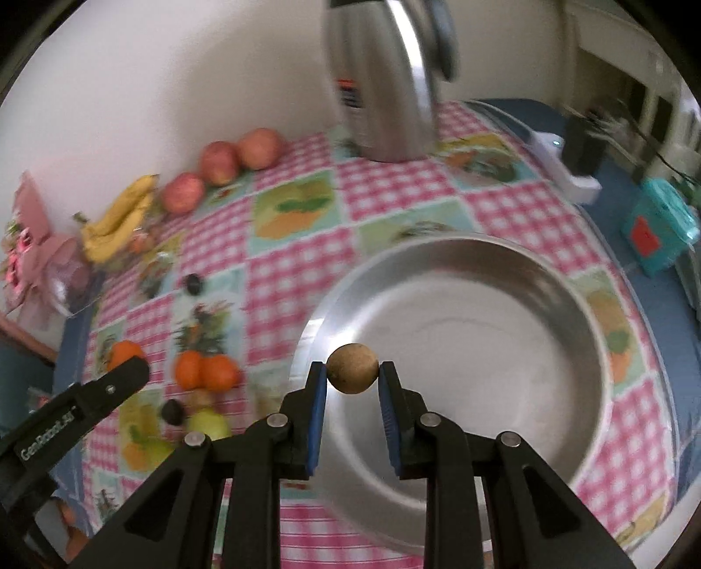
(1) If the gripper were lined up over the orange @ <188, 364> but meant to reach the small round brown fruit @ <351, 366>, which way should it shift in the image, right or left?
Solution: right
(2) Which would a tape measure from the camera show a bigger reading for, the orange @ <188, 364> or the small round brown fruit @ <351, 366>?
Solution: the orange
(3) Does dragging the orange @ <188, 364> rightward take it away from the middle of the image?
Solution: no
